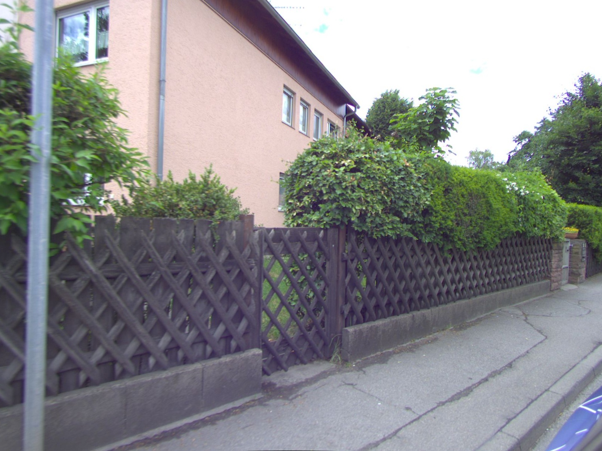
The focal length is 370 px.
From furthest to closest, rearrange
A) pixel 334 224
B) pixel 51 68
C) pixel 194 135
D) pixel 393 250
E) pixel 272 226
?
1. pixel 194 135
2. pixel 393 250
3. pixel 334 224
4. pixel 272 226
5. pixel 51 68

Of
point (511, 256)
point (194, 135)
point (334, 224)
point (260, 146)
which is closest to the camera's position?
point (334, 224)

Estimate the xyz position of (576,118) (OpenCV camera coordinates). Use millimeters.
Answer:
(8085, -3023, 11146)

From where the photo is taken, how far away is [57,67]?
82.7 inches

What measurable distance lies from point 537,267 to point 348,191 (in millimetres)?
5272

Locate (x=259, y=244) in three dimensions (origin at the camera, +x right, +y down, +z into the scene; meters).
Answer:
(-0.31, 0.14, 2.83)

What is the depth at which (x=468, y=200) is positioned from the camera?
4.71m

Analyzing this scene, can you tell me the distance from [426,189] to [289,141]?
8052 millimetres

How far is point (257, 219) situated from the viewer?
2918 mm

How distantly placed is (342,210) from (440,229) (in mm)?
1522

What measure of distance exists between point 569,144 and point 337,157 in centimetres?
1087

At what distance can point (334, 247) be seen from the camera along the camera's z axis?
139 inches

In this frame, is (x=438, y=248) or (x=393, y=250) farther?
(x=438, y=248)

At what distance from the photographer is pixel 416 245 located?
4.38 metres

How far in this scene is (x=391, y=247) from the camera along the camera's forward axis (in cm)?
412

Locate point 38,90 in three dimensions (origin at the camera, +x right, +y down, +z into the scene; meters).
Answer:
(-1.41, -0.70, 1.95)

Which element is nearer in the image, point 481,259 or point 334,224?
point 334,224

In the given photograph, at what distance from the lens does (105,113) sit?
7.66ft

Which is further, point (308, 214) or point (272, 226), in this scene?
point (308, 214)

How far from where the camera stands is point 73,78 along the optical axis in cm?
216

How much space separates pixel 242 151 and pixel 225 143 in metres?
0.74

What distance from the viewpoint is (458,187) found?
15.0 feet

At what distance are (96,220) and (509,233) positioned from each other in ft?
19.3
